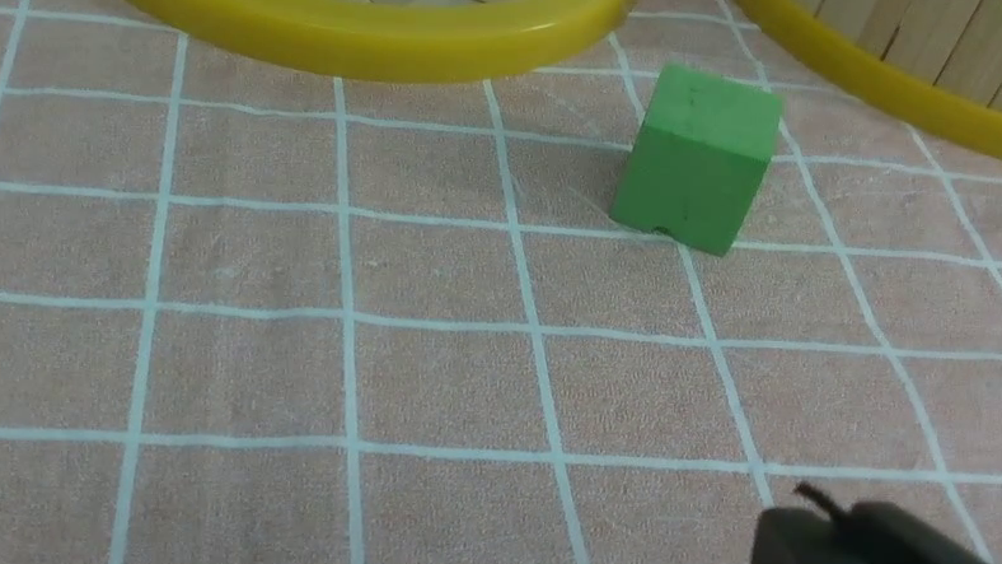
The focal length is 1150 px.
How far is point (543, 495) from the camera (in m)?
0.259
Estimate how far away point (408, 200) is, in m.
0.322
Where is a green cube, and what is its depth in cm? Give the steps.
Location: (697, 159)
Endpoints: (670, 237), (729, 79)
Apparent size = √((729 - 670)² + (237 - 79)²) = 169 px
Actual size ≈ 4.8 cm
Distance from the camera = focal length · actual size / apparent size = 1150 · 4.8 / 169 = 32.7 cm
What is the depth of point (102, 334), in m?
0.270
